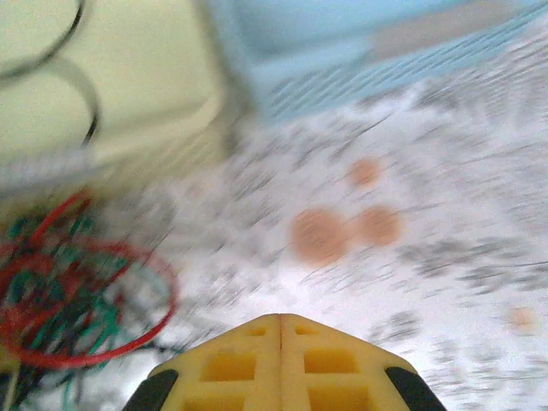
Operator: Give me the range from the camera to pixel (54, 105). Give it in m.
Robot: ~0.246 meters
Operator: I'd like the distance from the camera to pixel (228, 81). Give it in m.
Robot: ~0.167 meters
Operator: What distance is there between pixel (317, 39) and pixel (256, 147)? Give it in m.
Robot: ~0.100 meters
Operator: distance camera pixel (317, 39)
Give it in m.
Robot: ~0.258 meters
